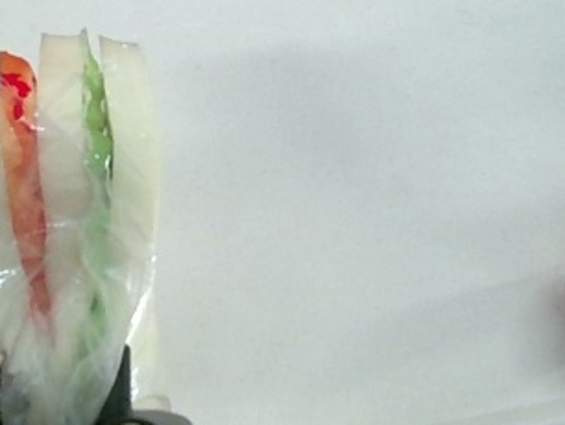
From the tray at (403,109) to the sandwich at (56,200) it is 202 millimetres.
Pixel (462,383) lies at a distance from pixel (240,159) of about 142 millimetres.
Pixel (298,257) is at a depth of 315 millimetres.
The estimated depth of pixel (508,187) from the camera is 333 millimetres.
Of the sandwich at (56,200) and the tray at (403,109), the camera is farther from the tray.
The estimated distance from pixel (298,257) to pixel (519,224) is 101 millimetres.
